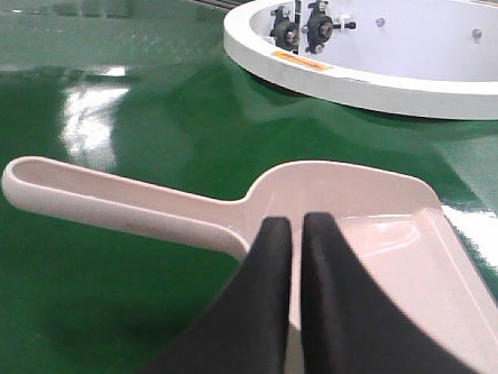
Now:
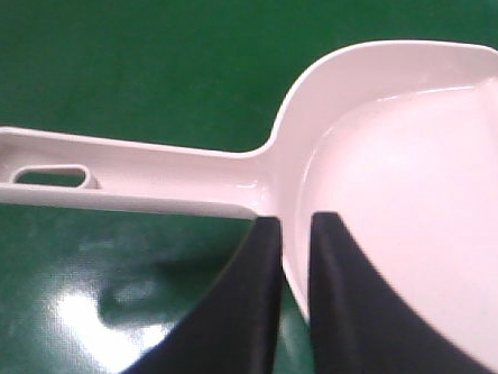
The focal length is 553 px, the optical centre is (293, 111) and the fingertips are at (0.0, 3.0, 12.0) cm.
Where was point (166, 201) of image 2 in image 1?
[159, 219]
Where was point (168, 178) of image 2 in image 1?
[161, 210]
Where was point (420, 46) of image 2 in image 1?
[365, 171]
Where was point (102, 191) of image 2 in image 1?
[111, 203]
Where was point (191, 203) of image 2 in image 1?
[177, 222]
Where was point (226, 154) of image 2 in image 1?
[208, 199]
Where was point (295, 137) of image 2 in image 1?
[266, 207]
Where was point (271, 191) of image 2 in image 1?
[245, 235]
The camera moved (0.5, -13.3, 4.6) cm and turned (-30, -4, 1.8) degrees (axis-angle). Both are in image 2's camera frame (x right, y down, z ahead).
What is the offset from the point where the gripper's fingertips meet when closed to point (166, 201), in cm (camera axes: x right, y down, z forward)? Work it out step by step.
In image 1: (159, 219)
Lens distortion: small
With the camera's turn undone = (159, 219) rotated by (30, 4, -1.8) degrees = (195, -75)
Parallax in y = -75 − 201 = -276 px
Pixels from centre = -75 − 111 = -186 px
Depth = (focal length × move down − pixels from centre × move ahead) / parallax = (553 × (-13.3) − (-186) × 4.6) / (-276) = (-7354.9 − (-855.6)) / (-276) = -6499.3 / (-276) = 23.5 cm
Right of the camera = (x − centre x) × depth / focal length = (166 − 293) × 23.5 / 553 = -5.4 cm
Down from the camera = (y − centre y) × depth / focal length = (201 − 111) × 23.5 / 553 = 3.8 cm
Offset = (right, down, depth) − fingertips = (-5.4, 3.8, 23.5) − (0.0, 3.0, 12.0) = (-5.4, 0.8, 11.5) cm
Is that point where the fingertips would close? no
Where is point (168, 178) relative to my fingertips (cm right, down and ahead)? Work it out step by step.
In image 1: (161, 210)
Lens distortion: small
With the camera's turn undone = (161, 210) rotated by (30, 4, -1.8) degrees = (196, -84)
Parallax in y = -84 − 178 = -262 px
Pixels from centre = -84 − 111 = -195 px
Depth = (focal length × move down − pixels from centre × move ahead) / parallax = (553 × (-13.3) − (-195) × 4.6) / (-262) = (-7354.9 − (-897)) / (-262) = -6457.9 / (-262) = 24.6 cm
Right of the camera = (x − centre x) × depth / focal length = (168 − 293) × 24.6 / 553 = -5.6 cm
Down from the camera = (y − centre y) × depth / focal length = (178 − 111) × 24.6 / 553 = 3.0 cm
Offset = (right, down, depth) − fingertips = (-5.6, 3.0, 24.6) − (0.0, 3.0, 12.0) = (-5.6, 0.0, 12.6) cm
Is that point where the fingertips would close? no
